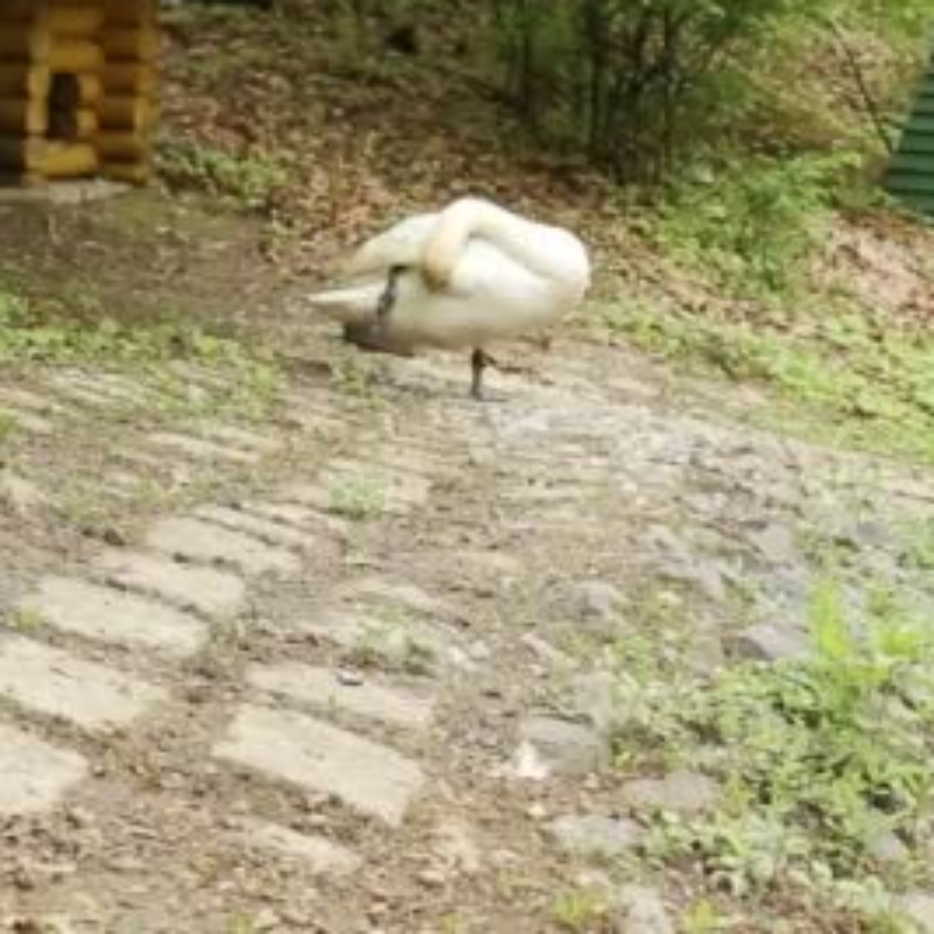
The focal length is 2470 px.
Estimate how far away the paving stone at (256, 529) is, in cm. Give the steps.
Opposite edges: (200, 507), (317, 548)
Actual size ≈ 31.9 cm
Apparent size = √((317 − 200)² + (548 − 507)²) = 124 px
Distance = focal length × actual size / apparent size = 2470 × 31.9 / 124 = 635.4 cm
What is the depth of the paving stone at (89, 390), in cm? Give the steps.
Opposite edges: (46, 385), (143, 397)
Actual size ≈ 31.7 cm
Apparent size = √((143 − 46)² + (397 − 385)²) = 98 px
Distance = focal length × actual size / apparent size = 2470 × 31.7 / 98 = 799.0 cm
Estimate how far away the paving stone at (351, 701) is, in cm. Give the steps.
Opposite edges: (251, 669), (433, 716)
Actual size ≈ 37.6 cm
Apparent size = √((433 − 251)² + (716 − 669)²) = 188 px
Distance = focal length × actual size / apparent size = 2470 × 37.6 / 188 = 494.0 cm
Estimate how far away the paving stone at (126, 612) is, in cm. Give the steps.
Opposite edges: (29, 595), (206, 643)
Actual size ≈ 38.4 cm
Apparent size = √((206 − 29)² + (643 − 595)²) = 183 px
Distance = focal length × actual size / apparent size = 2470 × 38.4 / 183 = 518.3 cm
